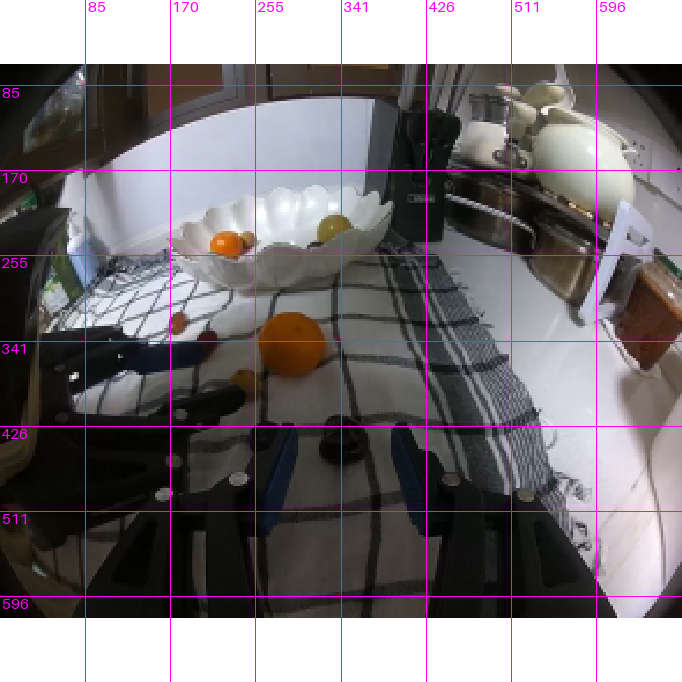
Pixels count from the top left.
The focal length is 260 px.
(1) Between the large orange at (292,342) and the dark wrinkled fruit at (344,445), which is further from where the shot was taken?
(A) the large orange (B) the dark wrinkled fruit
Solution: A
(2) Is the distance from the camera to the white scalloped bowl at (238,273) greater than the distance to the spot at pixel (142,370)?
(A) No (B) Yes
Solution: B
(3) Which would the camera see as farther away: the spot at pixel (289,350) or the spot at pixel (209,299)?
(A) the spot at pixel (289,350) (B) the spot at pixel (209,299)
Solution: B
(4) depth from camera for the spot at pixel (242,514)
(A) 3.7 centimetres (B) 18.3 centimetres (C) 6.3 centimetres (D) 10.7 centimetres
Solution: C
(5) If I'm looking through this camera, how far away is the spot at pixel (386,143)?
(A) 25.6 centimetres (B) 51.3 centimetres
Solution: A
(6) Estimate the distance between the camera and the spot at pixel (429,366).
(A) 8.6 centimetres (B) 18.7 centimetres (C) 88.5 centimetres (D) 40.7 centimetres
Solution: B
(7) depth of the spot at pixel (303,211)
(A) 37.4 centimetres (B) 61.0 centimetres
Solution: A
